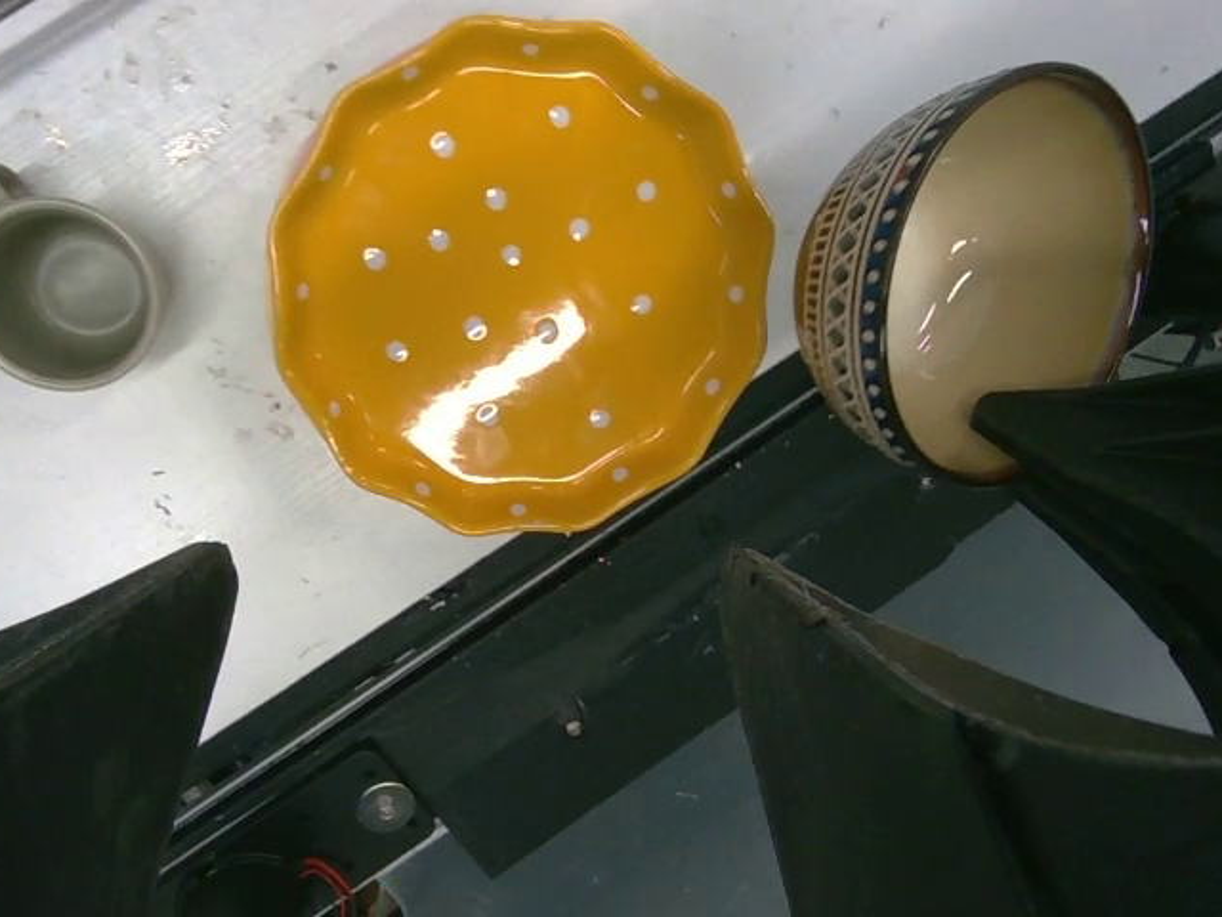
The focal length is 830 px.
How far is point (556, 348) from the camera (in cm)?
33.8
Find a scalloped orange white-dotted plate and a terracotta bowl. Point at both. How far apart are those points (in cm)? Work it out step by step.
Scalloped orange white-dotted plate: at (522, 224), depth ≈ 32.0 cm
Terracotta bowl: at (970, 266), depth ≈ 26.0 cm
Difference in the image plane ≈ 14.4 cm
Depth difference = 32.0 - 26.0 = 6.0 cm
Straight-line distance = sqrt(difference in the image plane^2 + depth difference^2) = sqrt(14.4^2 + 6.0^2) = 15.6 cm
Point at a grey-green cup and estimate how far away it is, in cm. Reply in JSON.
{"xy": [60, 281], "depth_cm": 32.5}
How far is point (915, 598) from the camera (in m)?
0.486
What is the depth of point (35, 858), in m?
0.087
